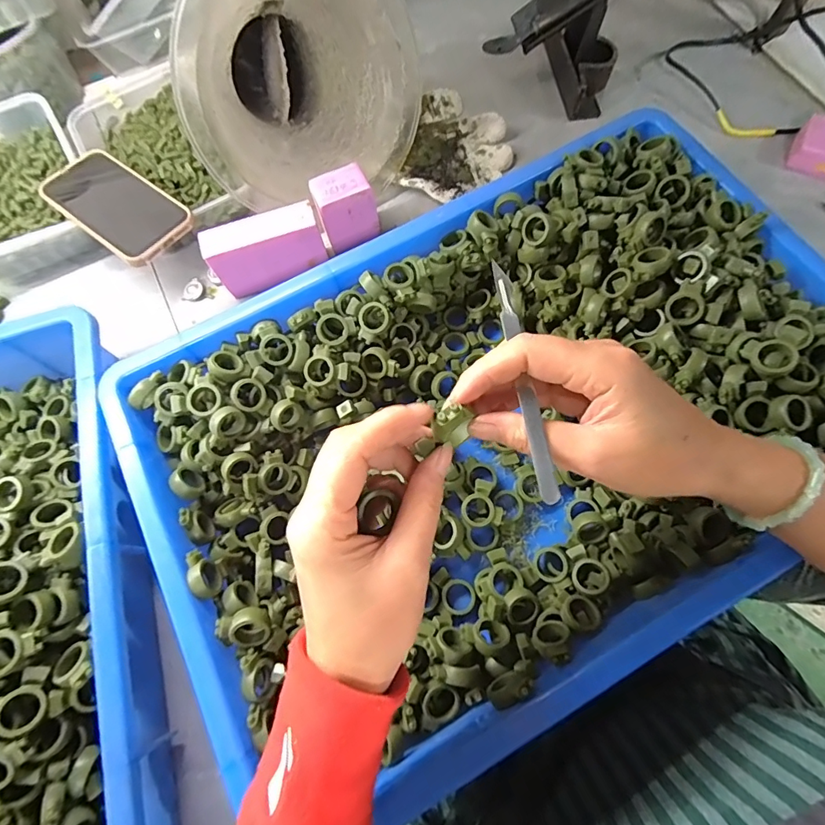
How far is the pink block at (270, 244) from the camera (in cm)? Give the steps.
Edge pixels: (209, 268), (320, 231)
Actual size ≈ 11.7 cm
Size in pixels = √((320 − 209)² + (268 − 231)²) = 117 px
Focal length ≈ 450 px
Depth = focal length × actual size / size in pixels = 450 × 11.7 / 117 = 45.0 cm
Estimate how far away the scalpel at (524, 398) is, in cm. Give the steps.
Edge pixels: (498, 264), (552, 504)
Actual size ≈ 13.0 cm
Size in pixels = √((552 − 498)² + (504 − 264)²) = 246 px
Depth = focal length × actual size / size in pixels = 450 × 13.0 / 246 = 23.8 cm
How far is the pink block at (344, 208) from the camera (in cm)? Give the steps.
Edge pixels: (329, 171), (360, 244)
Actual size ≈ 8.1 cm
Size in pixels = √((360 − 329)² + (244 − 171)²) = 79 px
Depth = focal length × actual size / size in pixels = 450 × 8.1 / 79 = 46.1 cm
